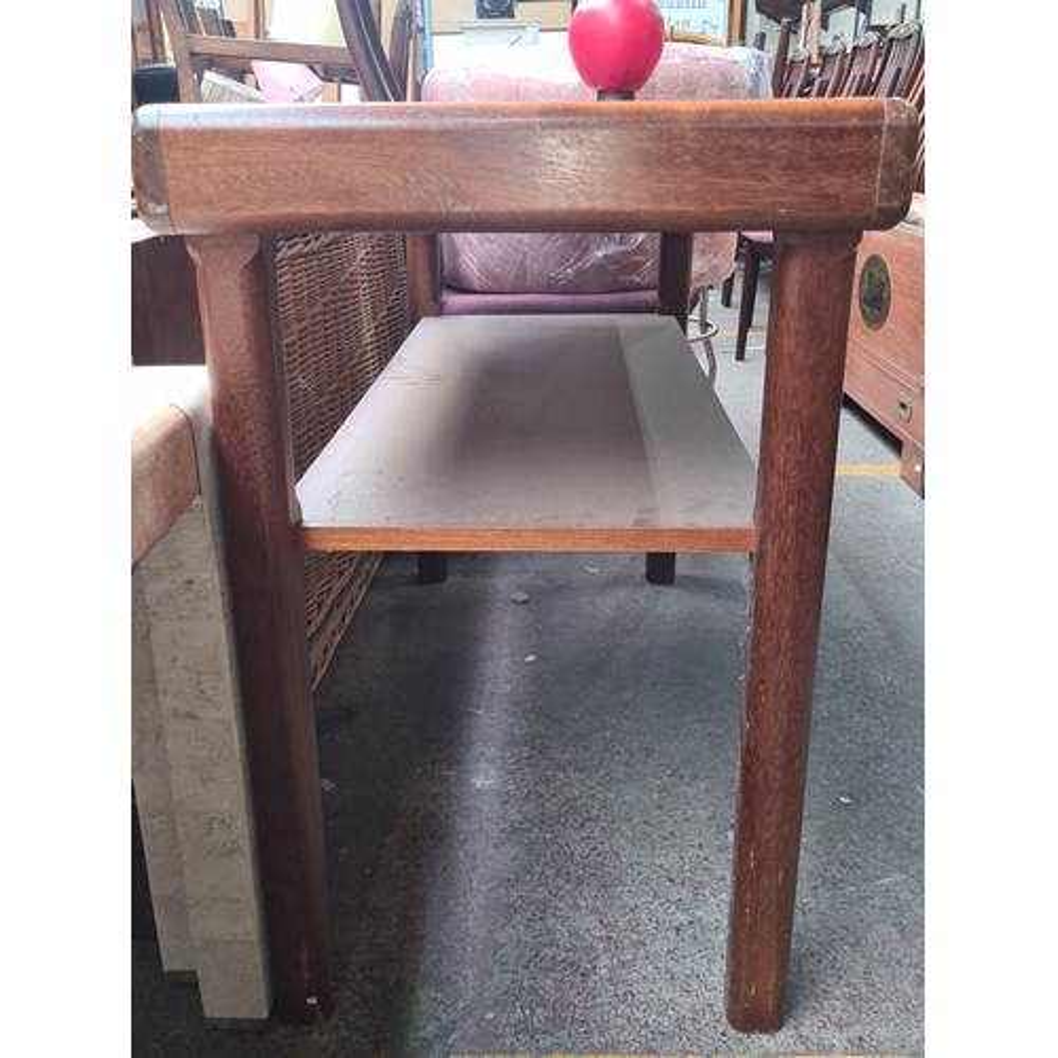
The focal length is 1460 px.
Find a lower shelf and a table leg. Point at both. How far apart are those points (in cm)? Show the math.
Lower shelf: pixel (536, 443), depth ≈ 130.1 cm
Table leg: pixel (786, 614), depth ≈ 108.5 cm
Gap across the image ≈ 23.1 cm
Depth gap = 130.1 - 108.5 = 21.6 cm
Total distance = √(gap across the image² + depth gap²) = √(23.1² + 21.6²) = 31.6 cm
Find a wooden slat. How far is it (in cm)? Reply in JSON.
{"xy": [527, 161], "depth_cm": 95.8}
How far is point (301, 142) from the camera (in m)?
0.962
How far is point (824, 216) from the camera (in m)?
0.966
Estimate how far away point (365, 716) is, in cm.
166.5
